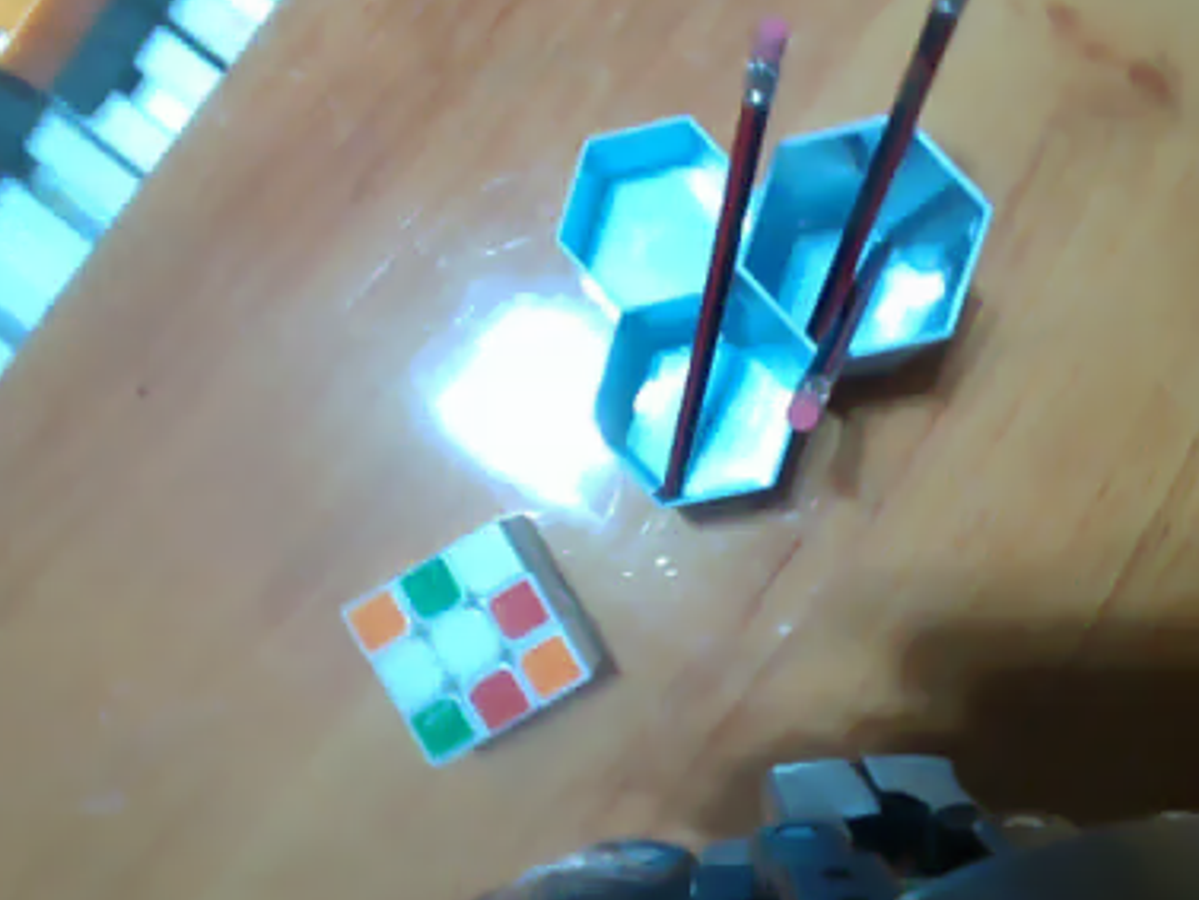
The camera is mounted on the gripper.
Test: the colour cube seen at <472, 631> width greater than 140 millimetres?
No
